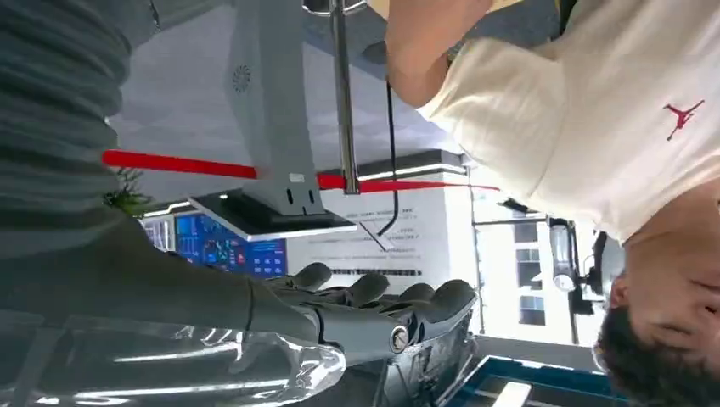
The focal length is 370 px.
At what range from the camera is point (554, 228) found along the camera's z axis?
1666mm

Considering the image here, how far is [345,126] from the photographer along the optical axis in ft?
5.000

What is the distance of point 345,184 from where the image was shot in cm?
150.7

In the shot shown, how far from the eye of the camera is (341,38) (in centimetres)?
154.7

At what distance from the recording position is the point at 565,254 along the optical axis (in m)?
1.635

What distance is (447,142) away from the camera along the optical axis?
15.948 feet
